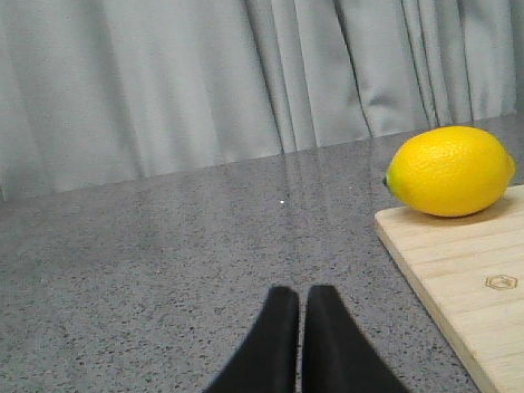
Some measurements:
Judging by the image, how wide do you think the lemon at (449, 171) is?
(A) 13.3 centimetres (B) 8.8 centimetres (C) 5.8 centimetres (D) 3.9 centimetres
B
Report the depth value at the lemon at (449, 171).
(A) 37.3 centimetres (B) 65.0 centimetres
A
